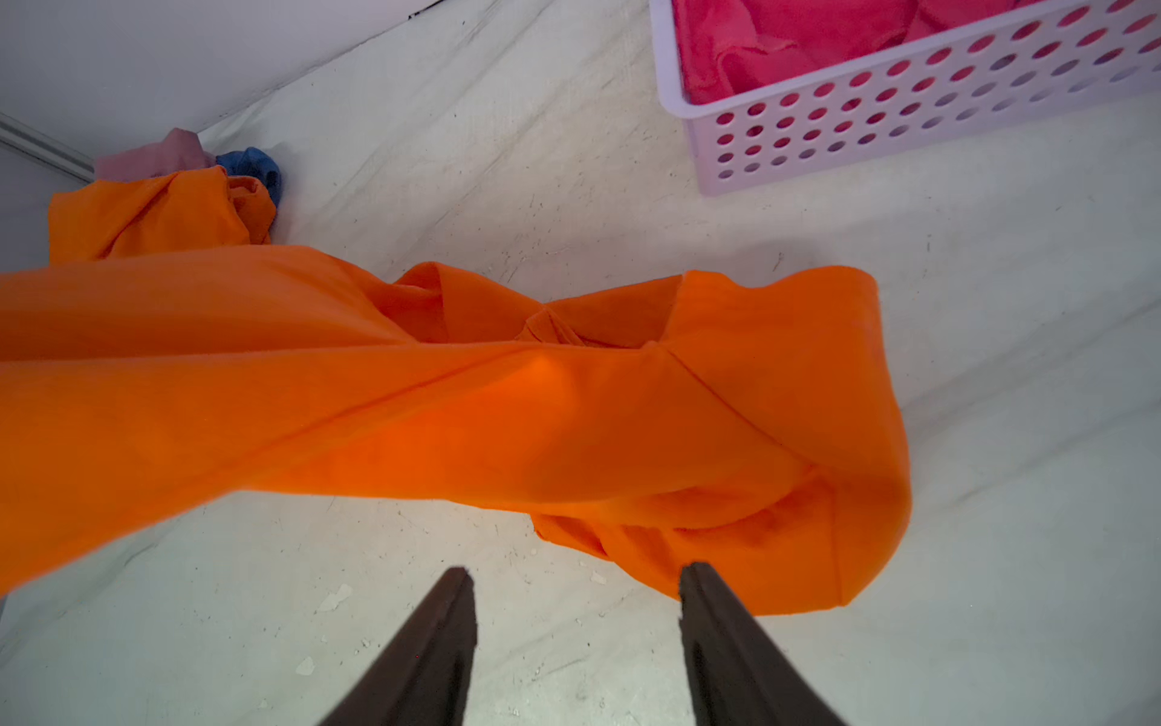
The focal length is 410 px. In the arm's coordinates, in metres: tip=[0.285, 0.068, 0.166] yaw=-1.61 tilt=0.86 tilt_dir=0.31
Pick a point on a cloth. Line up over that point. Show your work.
Cloth: at (747, 43)
Where the gripper would land: (675, 539)
Gap right in the image ≈ 0.067 m
Gap up in the image ≈ 0.236 m
Image right, in the arm's axes = (cos(yaw), sin(yaw)) = (cos(-1.61), sin(-1.61)) = (-0.039, -0.999)
Image up, in the arm's axes = (-sin(yaw), cos(yaw)) = (0.999, -0.039)
Move = gap right × image right + gap up × image up = 0.067 × (-0.039, -0.999) + 0.236 × (0.999, -0.039) = (0.233, -0.076) m
New position = tip + move = (0.285, 0.068) + (0.233, -0.076) = (0.518, -0.008) m
Length of the move = √(0.233² + (-0.076)²) = 0.245 m
Lined up already (within 0.02 m)? 0.245 ≥ 0.02, so no
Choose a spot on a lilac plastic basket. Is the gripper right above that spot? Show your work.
Lilac plastic basket: at (1046, 51)
Where the gripper would land: (675, 539)
Gap right in the image ≈ 0.184 m
Gap up in the image ≈ 0.195 m
Image right, in the arm's axes = (cos(yaw), sin(yaw)) = (cos(-1.61), sin(-1.61)) = (-0.039, -0.999)
Image up, in the arm's axes = (-sin(yaw), cos(yaw)) = (0.999, -0.039)
Move = gap right × image right + gap up × image up = 0.184 × (-0.039, -0.999) + 0.195 × (0.999, -0.039) = (0.188, -0.191) m
New position = tip + move = (0.285, 0.068) + (0.188, -0.191) = (0.473, -0.123) m
Length of the move = √(0.188² + (-0.191)²) = 0.268 m
Lined up (within 0.02 m)? 0.268 ≥ 0.02, so no
